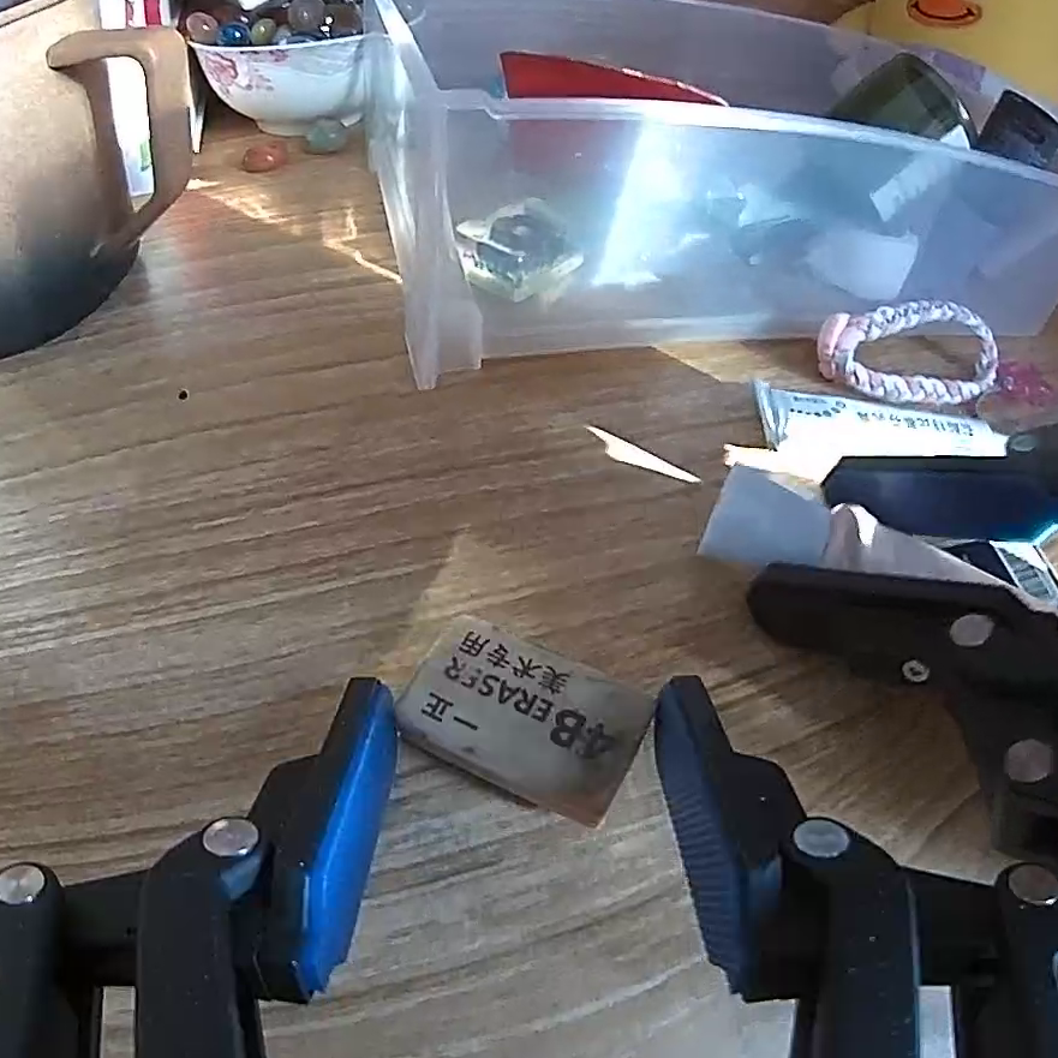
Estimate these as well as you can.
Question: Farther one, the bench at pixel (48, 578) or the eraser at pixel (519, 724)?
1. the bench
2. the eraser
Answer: 1

